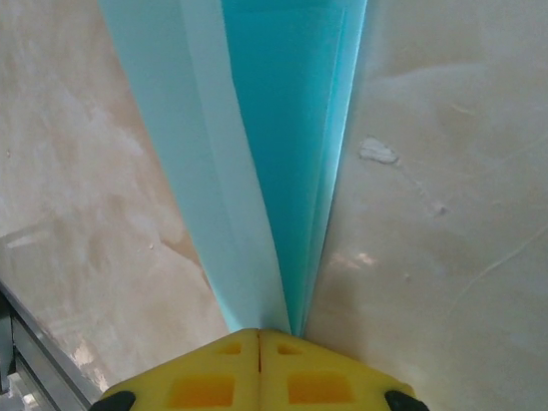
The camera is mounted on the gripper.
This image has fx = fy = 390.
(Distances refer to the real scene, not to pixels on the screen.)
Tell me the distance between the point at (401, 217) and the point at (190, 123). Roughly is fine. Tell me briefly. Roughly 6 cm.
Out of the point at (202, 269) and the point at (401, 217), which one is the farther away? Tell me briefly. Looks like the point at (202, 269).
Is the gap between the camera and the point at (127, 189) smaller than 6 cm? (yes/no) no
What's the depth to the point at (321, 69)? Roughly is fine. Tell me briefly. Somewhere near 7 cm.
